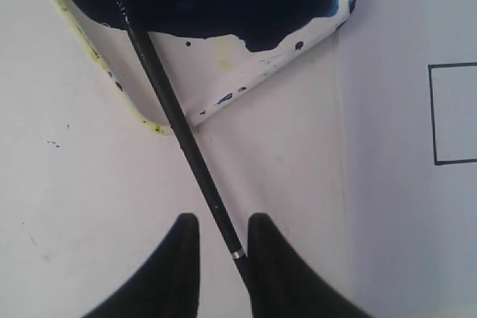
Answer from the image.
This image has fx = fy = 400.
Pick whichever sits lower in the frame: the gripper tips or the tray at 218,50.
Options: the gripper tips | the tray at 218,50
the gripper tips
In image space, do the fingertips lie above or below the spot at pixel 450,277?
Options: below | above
above
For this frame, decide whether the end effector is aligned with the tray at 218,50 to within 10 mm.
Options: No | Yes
No
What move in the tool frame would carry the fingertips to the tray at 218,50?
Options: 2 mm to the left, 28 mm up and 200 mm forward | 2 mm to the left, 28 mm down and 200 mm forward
2 mm to the left, 28 mm up and 200 mm forward
